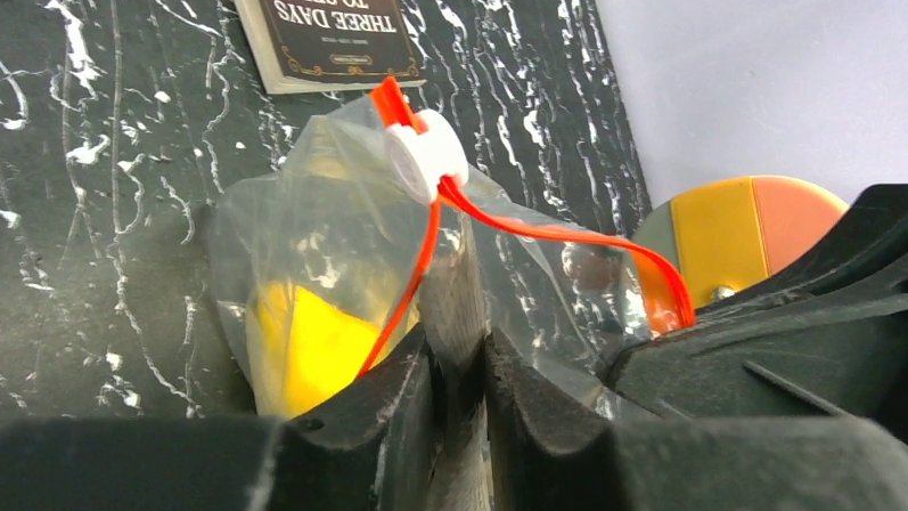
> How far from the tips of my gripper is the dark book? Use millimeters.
301 mm.
